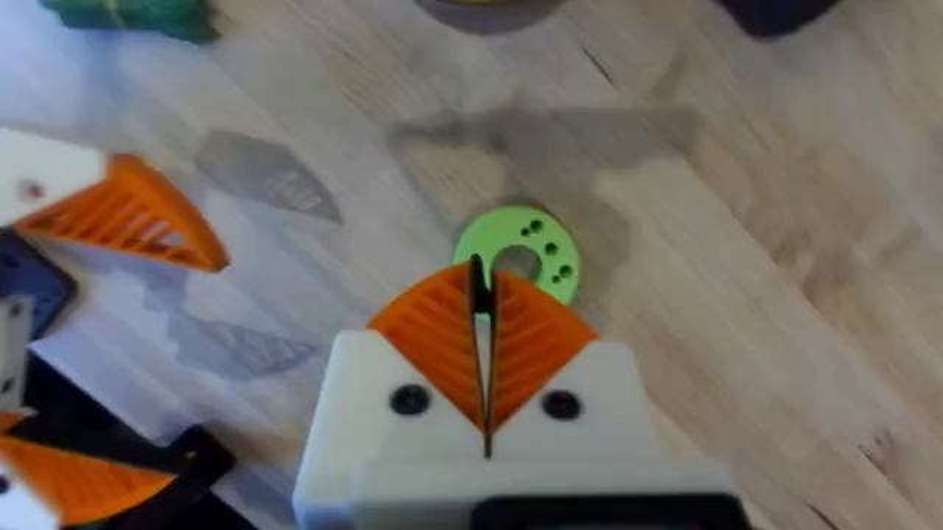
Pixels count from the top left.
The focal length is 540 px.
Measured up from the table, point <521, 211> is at two centimetres.
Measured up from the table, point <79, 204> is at seventeen centimetres.
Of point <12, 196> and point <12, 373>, point <12, 373> is lower.
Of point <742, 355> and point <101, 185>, point <101, 185> is higher.
